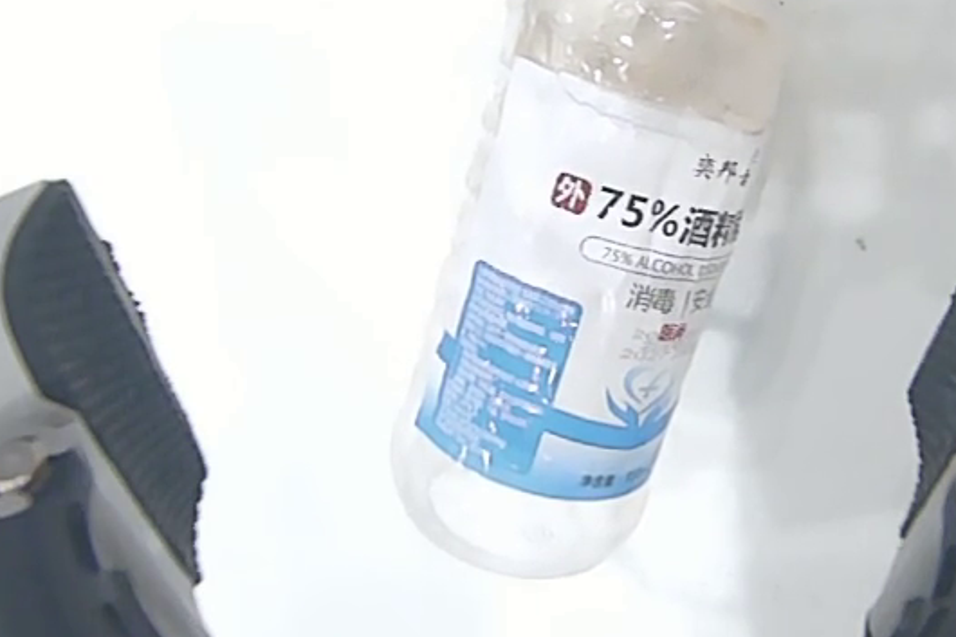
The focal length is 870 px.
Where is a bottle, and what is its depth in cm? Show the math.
Position in the image: (615, 174)
Edge pixels: (483, 142), (747, 212)
Apparent size = √((747 - 483)² + (212 - 142)²) = 273 px
Real size ≈ 5.6 cm
Depth = focal length · real size / apparent size = 870 · 5.6 / 273 = 17.8 cm
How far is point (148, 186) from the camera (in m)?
0.26
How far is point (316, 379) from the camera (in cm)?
26.7
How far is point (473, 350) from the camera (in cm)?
18.7
